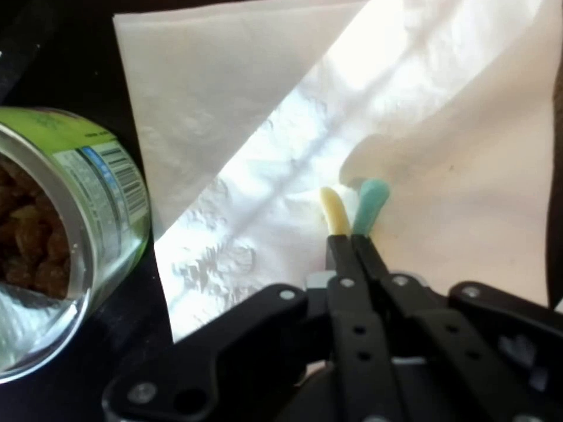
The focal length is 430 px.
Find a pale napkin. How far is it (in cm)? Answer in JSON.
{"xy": [416, 108], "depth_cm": 17.4}
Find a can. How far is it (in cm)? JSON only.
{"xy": [73, 156], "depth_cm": 13.7}
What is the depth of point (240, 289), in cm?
19.4
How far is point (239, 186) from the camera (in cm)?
18.4
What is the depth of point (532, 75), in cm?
17.1
